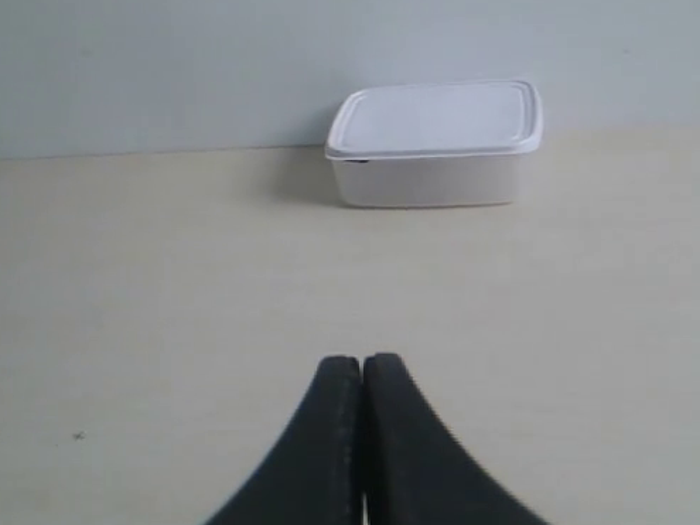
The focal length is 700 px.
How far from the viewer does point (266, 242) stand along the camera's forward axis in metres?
0.624

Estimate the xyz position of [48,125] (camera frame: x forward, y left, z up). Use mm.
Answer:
(809, 351, 160)

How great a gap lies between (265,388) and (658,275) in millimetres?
296

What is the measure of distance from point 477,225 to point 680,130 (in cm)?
24.0

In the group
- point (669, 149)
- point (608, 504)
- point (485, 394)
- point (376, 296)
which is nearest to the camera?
point (608, 504)

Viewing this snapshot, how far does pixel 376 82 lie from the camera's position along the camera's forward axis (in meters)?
0.697

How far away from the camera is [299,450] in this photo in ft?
0.287

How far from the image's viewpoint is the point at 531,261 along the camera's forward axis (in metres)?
0.551

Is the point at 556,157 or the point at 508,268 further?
the point at 556,157

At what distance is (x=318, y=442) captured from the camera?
8.9 centimetres

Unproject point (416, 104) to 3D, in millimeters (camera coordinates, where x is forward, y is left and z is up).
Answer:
(659, -64, 152)

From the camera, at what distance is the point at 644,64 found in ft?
2.087

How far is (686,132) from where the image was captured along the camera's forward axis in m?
0.665

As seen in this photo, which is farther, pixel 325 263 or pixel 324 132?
pixel 324 132

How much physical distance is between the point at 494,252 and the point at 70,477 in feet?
1.131

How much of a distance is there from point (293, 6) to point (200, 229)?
9.15 inches

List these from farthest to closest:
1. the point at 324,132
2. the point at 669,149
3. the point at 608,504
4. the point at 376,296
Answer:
the point at 324,132
the point at 669,149
the point at 376,296
the point at 608,504

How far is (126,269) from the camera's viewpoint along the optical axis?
62.3 centimetres

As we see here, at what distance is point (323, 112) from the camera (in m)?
0.731

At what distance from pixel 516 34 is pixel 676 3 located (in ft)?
0.443

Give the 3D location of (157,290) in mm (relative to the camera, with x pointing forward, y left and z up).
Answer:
(590, 162, -23)

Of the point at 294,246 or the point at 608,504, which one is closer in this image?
the point at 608,504

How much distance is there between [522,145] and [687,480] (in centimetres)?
28.6
